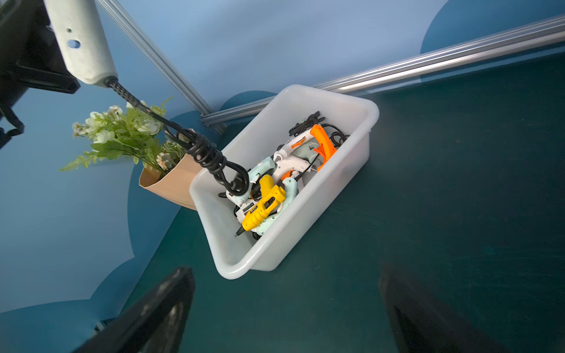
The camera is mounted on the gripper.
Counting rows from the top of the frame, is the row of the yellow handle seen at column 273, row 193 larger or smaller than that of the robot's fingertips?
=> Smaller.
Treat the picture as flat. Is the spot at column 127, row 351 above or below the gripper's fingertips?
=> Below.
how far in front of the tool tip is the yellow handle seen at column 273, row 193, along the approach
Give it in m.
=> About 0.290 m.
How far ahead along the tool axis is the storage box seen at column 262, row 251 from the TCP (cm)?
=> About 16.4 cm.
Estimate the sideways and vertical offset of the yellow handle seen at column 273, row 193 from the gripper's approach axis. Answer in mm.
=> Left 21 mm, down 145 mm.
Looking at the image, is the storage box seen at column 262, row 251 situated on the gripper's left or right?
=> Left.
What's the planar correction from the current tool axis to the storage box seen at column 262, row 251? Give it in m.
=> Left 0.035 m, down 0.166 m.
